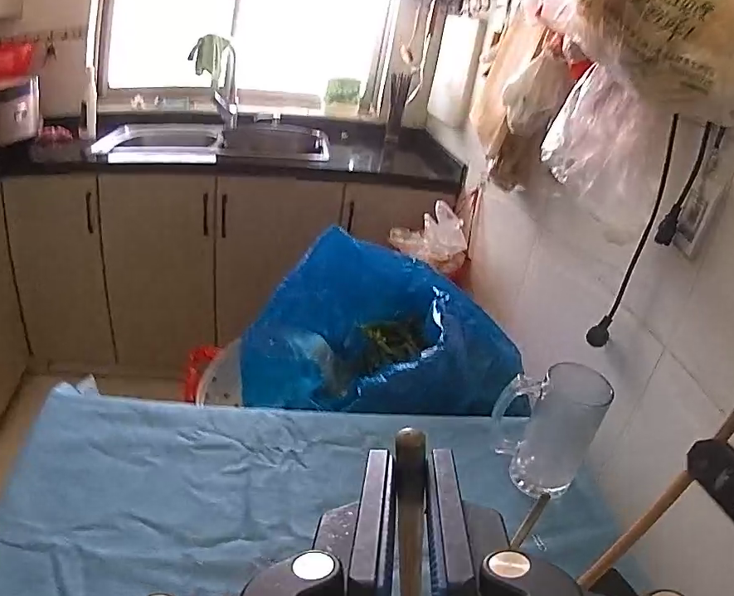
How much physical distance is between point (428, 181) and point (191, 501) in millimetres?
1176

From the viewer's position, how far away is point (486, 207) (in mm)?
1277

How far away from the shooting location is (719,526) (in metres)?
0.459

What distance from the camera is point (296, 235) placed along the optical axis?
1486 mm

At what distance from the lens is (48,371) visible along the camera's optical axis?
1.599 metres

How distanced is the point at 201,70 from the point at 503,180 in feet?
3.563

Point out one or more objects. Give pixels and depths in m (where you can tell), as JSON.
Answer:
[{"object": "blue plastic bag", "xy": [367, 327], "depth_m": 0.912}, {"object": "blue-covered table", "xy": [151, 492], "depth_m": 0.478}, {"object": "clear glass mug", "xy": [557, 430]}, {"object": "wooden chopstick", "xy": [410, 575], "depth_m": 0.113}]

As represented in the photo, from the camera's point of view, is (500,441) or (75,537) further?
(500,441)

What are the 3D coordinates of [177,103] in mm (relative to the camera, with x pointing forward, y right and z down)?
(1807, -750, -768)

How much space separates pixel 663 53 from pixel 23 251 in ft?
5.605

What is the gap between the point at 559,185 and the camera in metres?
0.922

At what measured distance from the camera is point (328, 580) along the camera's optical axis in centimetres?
7.3

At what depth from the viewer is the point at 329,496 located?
51.6 cm

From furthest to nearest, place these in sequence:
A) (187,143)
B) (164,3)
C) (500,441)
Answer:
(164,3)
(187,143)
(500,441)

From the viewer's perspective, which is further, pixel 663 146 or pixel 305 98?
pixel 305 98

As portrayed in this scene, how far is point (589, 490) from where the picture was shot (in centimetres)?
56.0

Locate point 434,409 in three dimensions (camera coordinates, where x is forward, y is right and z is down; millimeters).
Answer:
(709, 95, 159)

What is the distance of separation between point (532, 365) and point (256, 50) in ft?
5.115
